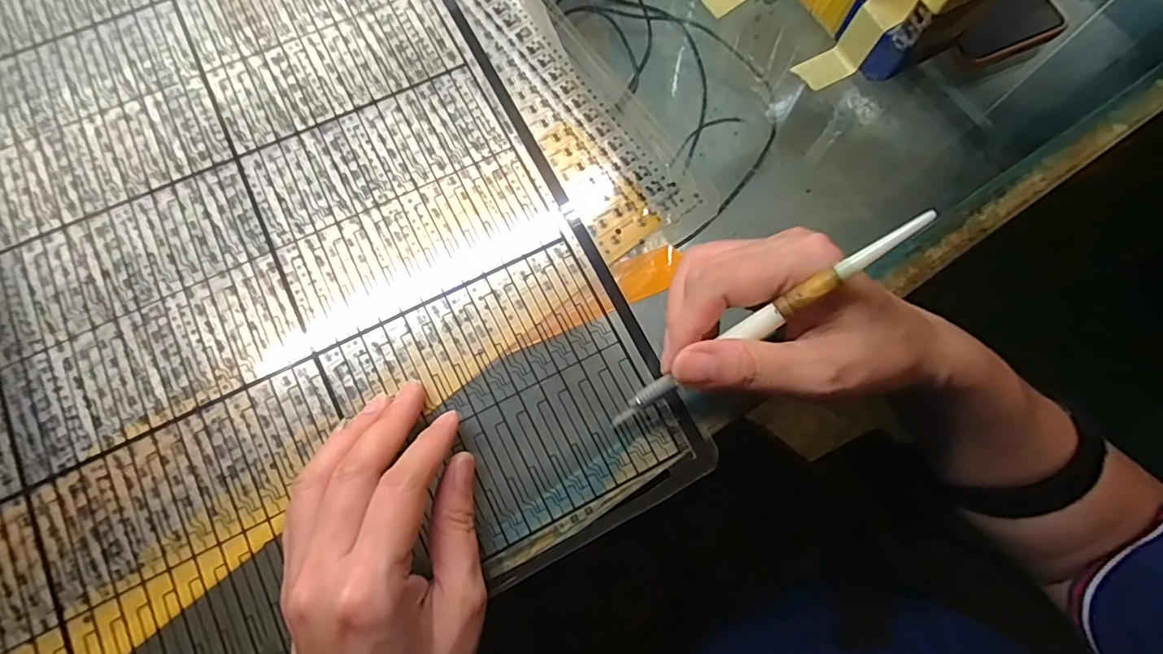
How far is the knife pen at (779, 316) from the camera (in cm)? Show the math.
Edge pixels: (612, 421), (937, 211)
Actual span parallel to the image plane: about 15.9 cm
Span in the image = sqrt((937 - 612)^2 + (421 - 211)^2) = 387 px
Focal length: about 540 px
Distance = focal length * actual span / span in the image = 540 * 15.9 / 387 = 22.2 cm
